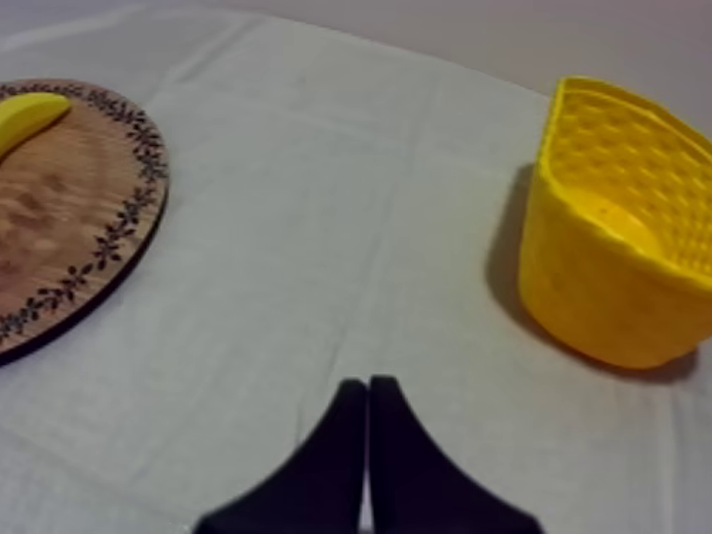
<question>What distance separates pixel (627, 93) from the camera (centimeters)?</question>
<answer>40.3 centimeters</answer>
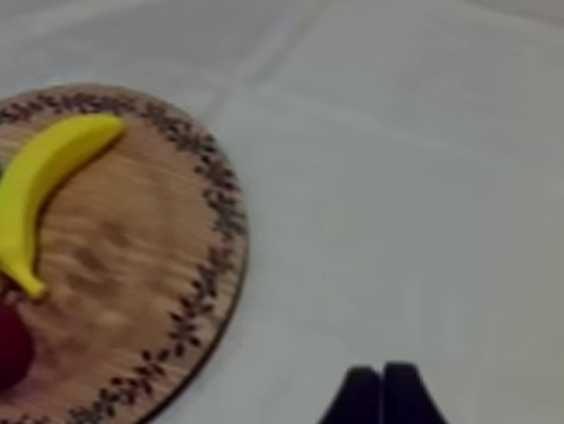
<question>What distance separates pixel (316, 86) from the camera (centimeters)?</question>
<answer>51.3 centimeters</answer>
